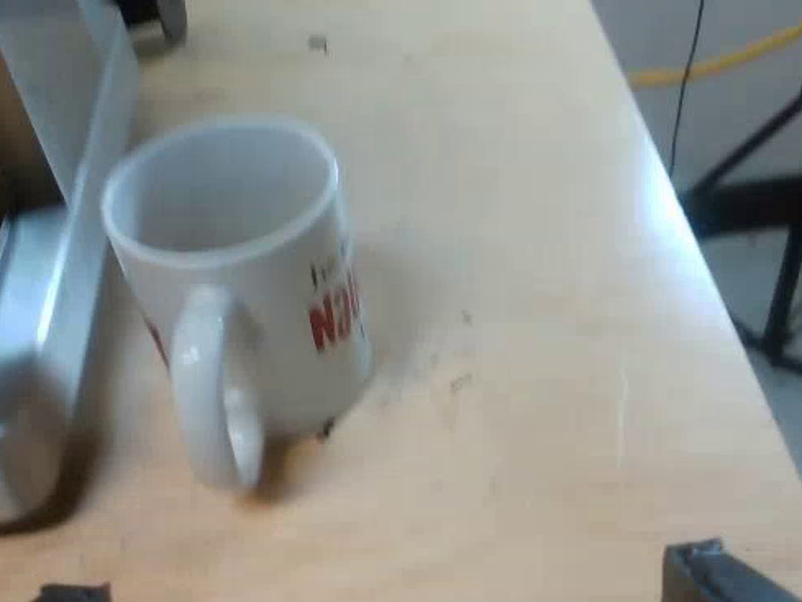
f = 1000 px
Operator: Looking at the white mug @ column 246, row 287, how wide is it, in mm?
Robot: 76
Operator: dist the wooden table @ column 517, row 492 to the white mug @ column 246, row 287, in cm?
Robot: 12.2
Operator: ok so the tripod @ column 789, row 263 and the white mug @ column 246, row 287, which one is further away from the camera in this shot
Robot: tripod
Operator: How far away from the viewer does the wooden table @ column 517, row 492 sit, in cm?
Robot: 36.2
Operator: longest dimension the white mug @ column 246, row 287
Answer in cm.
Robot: 12.4
